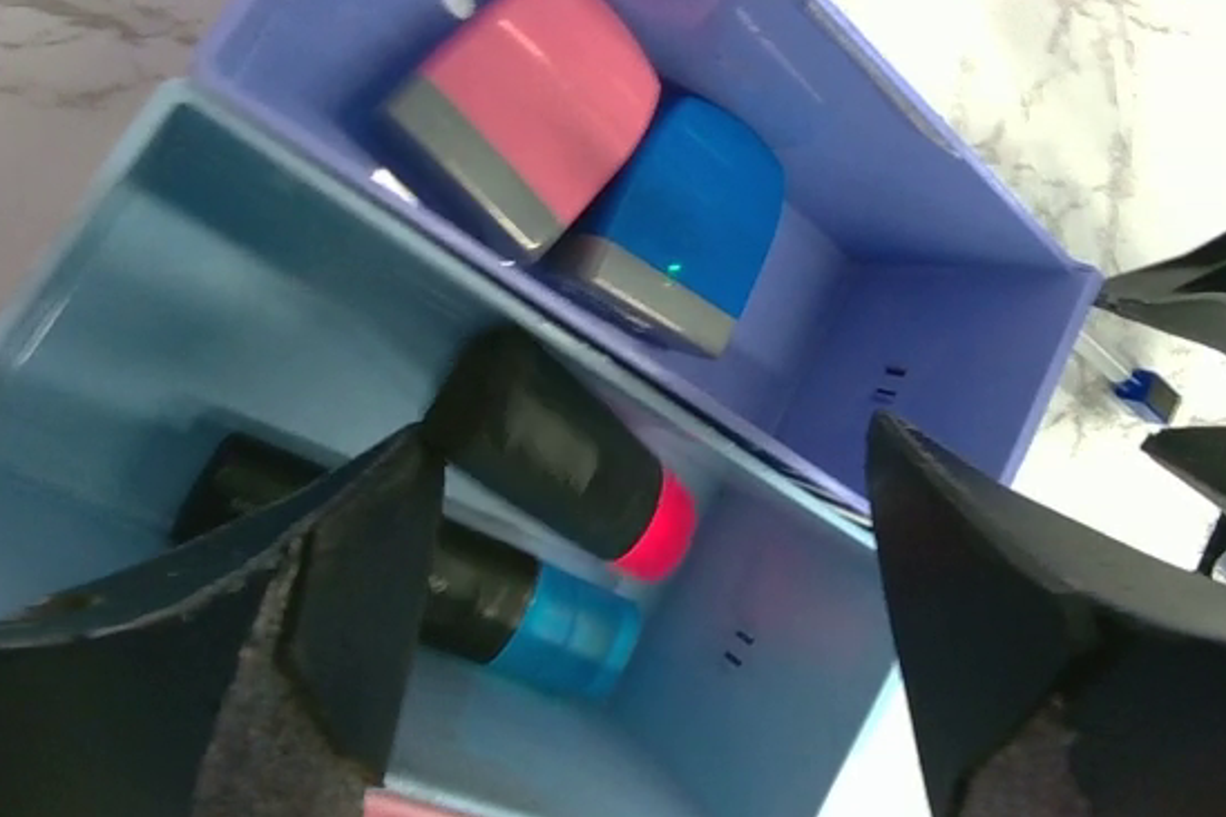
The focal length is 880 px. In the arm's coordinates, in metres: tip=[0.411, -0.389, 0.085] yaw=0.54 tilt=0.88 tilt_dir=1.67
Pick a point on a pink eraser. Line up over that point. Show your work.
Pink eraser: at (521, 110)
Going straight down, the gripper lands at: (589, 410)
Error right in the image ≈ -0.008 m
Error up in the image ≈ 0.060 m
Image right, in the arm's axes = (cos(yaw), sin(yaw)) = (cos(0.54), sin(0.54)) = (0.858, 0.514)
Image up, in the arm's axes = (-sin(yaw), cos(yaw)) = (-0.514, 0.858)
Move = error right * image right + error up * image up = -0.008 * (0.858, 0.514) + 0.060 * (-0.514, 0.858) = (-0.038, 0.047) m
Target = tip + move = (0.411, -0.389) + (-0.038, 0.047) = (0.373, -0.342) m
Length of the move = sqrt((-0.038)^2 + 0.047^2) = 0.060 m
Lined up already (within 0.02 m)? 0.060 >= 0.02, so no
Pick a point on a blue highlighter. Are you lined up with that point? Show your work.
Blue highlighter: at (521, 612)
Going straight down, the gripper lands at: (589, 410)
Error right in the image ≈ -0.007 m
Error up in the image ≈ -0.049 m
Image right, in the arm's axes = (cos(yaw), sin(yaw)) = (cos(0.54), sin(0.54)) = (0.858, 0.514)
Image up, in the arm's axes = (-sin(yaw), cos(yaw)) = (-0.514, 0.858)
Move = error right * image right + error up * image up = -0.007 * (0.858, 0.514) + (-0.049) * (-0.514, 0.858) = (0.019, -0.046) m
Target = tip + move = (0.411, -0.389) + (0.019, -0.046) = (0.430, -0.435) m
Length of the move = sqrt(0.019^2 + (-0.046)^2) = 0.050 m
Lined up (within 0.02 m)? 0.050 >= 0.02, so no
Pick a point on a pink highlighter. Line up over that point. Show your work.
Pink highlighter: at (561, 454)
Going straight down, the gripper lands at: (589, 410)
Error right in the image ≈ -0.007 m
Error up in the image ≈ -0.008 m
Image right, in the arm's axes = (cos(yaw), sin(yaw)) = (cos(0.54), sin(0.54)) = (0.858, 0.514)
Image up, in the arm's axes = (-sin(yaw), cos(yaw)) = (-0.514, 0.858)
Move = error right * image right + error up * image up = -0.007 * (0.858, 0.514) + (-0.008) * (-0.514, 0.858) = (-0.002, -0.010) m
Target = tip + move = (0.411, -0.389) + (-0.002, -0.010) = (0.409, -0.399) m
Length of the move = sqrt((-0.002)^2 + (-0.010)^2) = 0.010 m
Lined up already (within 0.02 m)? 0.010 < 0.02, so yes
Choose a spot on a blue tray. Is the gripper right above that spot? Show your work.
Blue tray: at (137, 304)
Going straight down, the gripper lands at: (589, 410)
Error right in the image ≈ -0.079 m
Error up in the image ≈ 0.022 m
Image right, in the arm's axes = (cos(yaw), sin(yaw)) = (cos(0.54), sin(0.54)) = (0.858, 0.514)
Image up, in the arm's axes = (-sin(yaw), cos(yaw)) = (-0.514, 0.858)
Move = error right * image right + error up * image up = -0.079 * (0.858, 0.514) + 0.022 * (-0.514, 0.858) = (-0.079, -0.022) m
Target = tip + move = (0.411, -0.389) + (-0.079, -0.022) = (0.332, -0.411) m
Length of the move = sqrt((-0.079)^2 + (-0.022)^2) = 0.082 m
Lined up (within 0.02 m)? 0.082 >= 0.02, so no
